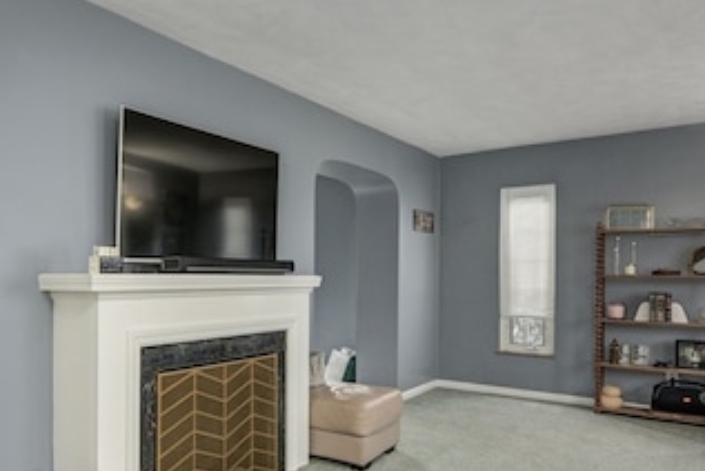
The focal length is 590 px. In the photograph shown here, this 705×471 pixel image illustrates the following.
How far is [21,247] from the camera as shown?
94.6 inches

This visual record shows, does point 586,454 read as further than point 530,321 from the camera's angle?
No

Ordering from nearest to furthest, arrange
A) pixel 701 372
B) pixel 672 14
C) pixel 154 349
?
pixel 154 349, pixel 672 14, pixel 701 372

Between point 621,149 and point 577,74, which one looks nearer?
point 577,74

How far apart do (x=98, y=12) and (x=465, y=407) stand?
15.2 ft

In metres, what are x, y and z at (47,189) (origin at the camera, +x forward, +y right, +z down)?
(2.54, -1.42, -0.21)

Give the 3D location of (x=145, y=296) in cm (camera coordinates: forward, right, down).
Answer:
(260, -98, 29)

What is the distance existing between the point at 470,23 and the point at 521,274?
3.68 meters

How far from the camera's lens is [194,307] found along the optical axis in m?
2.91

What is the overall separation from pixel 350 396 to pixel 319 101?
229 centimetres

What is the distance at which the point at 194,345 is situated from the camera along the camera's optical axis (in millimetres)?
2923

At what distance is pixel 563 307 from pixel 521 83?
273 centimetres

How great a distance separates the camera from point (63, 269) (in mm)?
2591

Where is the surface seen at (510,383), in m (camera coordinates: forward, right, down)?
(6.47, 1.58, 1.58)

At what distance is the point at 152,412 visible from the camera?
8.68 feet

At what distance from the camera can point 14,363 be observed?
2.35 metres

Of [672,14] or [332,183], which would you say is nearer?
[672,14]

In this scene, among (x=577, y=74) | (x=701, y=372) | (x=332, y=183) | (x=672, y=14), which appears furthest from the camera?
(x=332, y=183)

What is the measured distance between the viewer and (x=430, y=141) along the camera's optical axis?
625 centimetres

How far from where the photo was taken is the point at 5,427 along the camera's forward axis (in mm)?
2294

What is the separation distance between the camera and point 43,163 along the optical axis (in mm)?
2519

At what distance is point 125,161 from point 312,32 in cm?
130

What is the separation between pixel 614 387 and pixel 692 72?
9.54 feet
